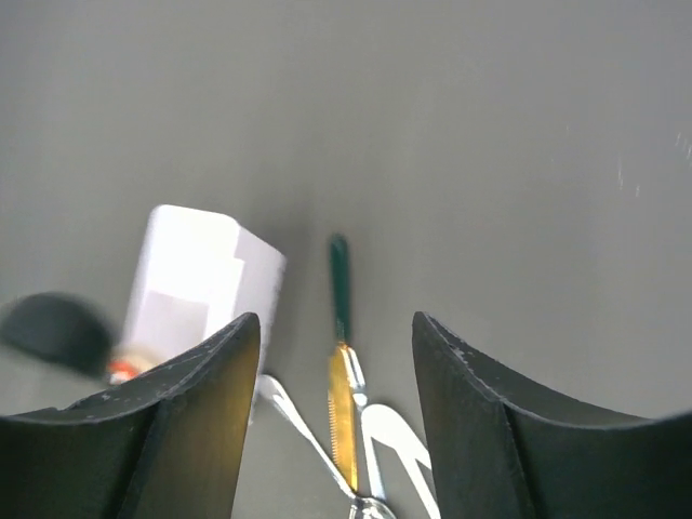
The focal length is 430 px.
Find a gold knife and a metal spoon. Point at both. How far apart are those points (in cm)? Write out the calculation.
Gold knife: at (342, 424), depth ≈ 32.1 cm
Metal spoon: at (267, 391), depth ≈ 33.4 cm
Offset in the image plane ≈ 6.3 cm
Depth offset = 33.4 − 32.1 = 1.3 cm
Straight-line distance = √(offset in the image plane² + depth offset²) = √(6.3² + 1.3²) = 6.4 cm
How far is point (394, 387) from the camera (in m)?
0.319
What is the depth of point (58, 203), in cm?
39.3
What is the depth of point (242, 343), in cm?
12.1
